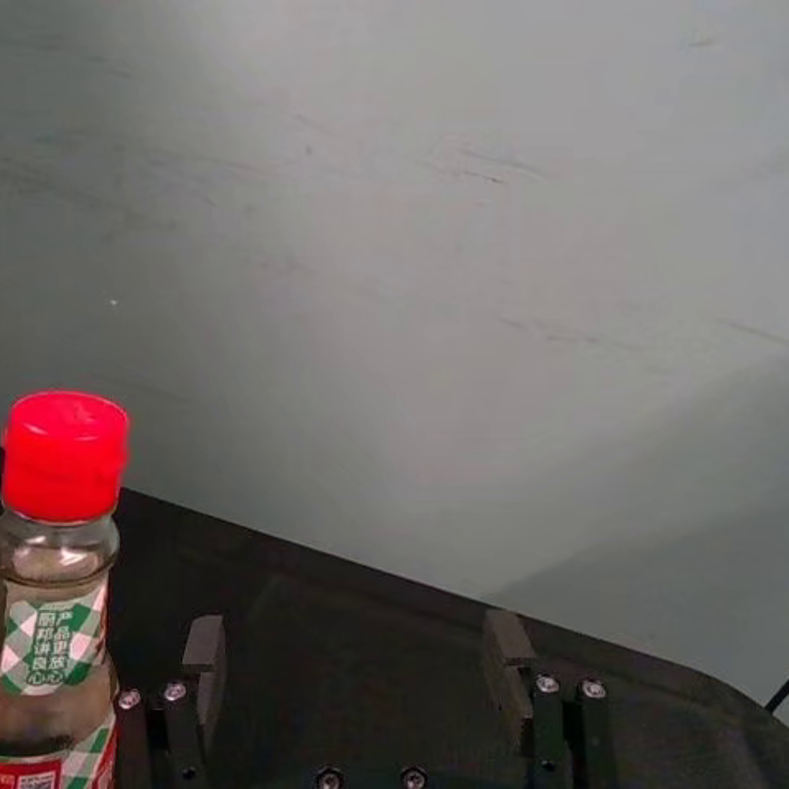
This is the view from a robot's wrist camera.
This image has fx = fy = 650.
The distance from the camera to the bottle at (32, 699) is eighteen centimetres.
The distance from the camera to the red cap is sixteen centimetres.
The real width of the red cap is roughly three centimetres.
A string stretched from the bottle at (32, 699) to the red cap at (64, 436) would measure eight centimetres.
